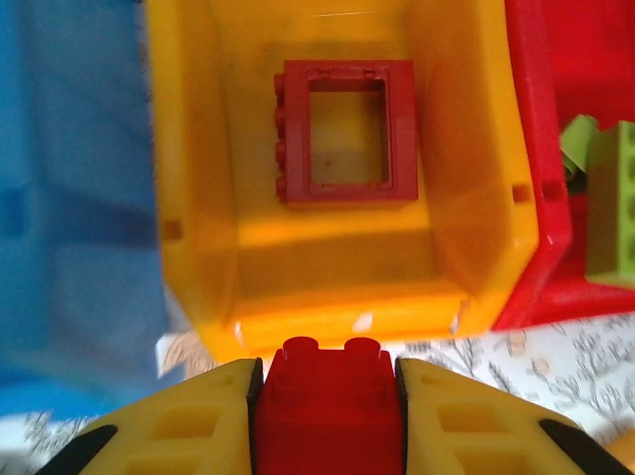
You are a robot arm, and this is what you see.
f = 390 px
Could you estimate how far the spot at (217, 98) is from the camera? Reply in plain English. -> Roughly 0.178 m from the viewpoint.
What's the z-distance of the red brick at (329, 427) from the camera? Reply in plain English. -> About 0.069 m.
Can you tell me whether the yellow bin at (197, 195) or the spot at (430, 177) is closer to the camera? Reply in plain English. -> Pretty sure it's the yellow bin at (197, 195).
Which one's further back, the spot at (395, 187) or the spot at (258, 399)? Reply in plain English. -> That's the spot at (395, 187).
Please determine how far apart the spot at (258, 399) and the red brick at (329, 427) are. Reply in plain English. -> It comes to 0.015 m.
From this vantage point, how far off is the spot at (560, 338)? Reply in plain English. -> I'd estimate 0.203 m.
